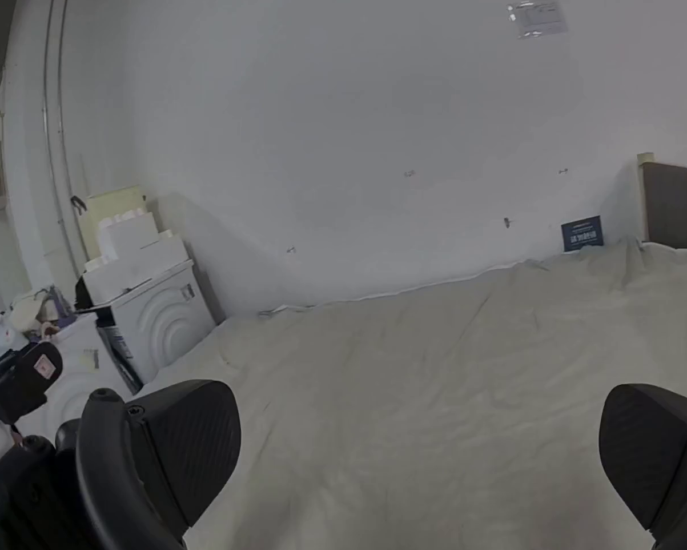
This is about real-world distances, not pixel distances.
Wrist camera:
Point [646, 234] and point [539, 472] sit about forty-two inches from each other.
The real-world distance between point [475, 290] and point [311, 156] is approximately thirty-four inches.
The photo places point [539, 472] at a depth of sixteen inches.
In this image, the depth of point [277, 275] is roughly sixty-four inches.
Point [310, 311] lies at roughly fifty-five inches from the camera.
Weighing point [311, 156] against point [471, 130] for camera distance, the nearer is point [471, 130].
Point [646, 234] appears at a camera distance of thirty-three inches.
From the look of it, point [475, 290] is forty-two inches from the camera.
